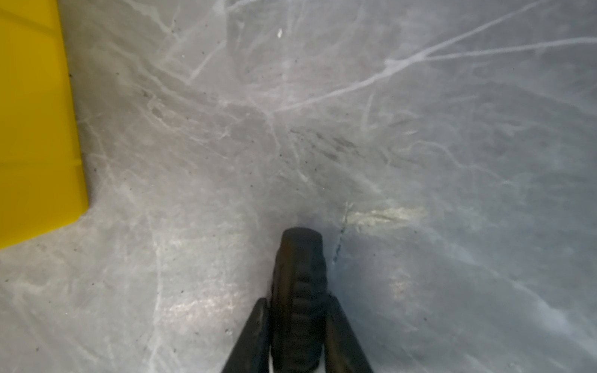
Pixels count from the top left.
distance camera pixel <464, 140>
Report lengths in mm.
89 millimeters
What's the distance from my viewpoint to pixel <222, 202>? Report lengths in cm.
9.7 centimeters
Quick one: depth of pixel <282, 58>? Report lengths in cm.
8.9 centimeters
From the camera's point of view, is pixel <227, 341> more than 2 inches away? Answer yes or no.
yes
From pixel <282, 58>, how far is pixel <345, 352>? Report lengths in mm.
89 millimeters
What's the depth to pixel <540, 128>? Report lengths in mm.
87 millimeters
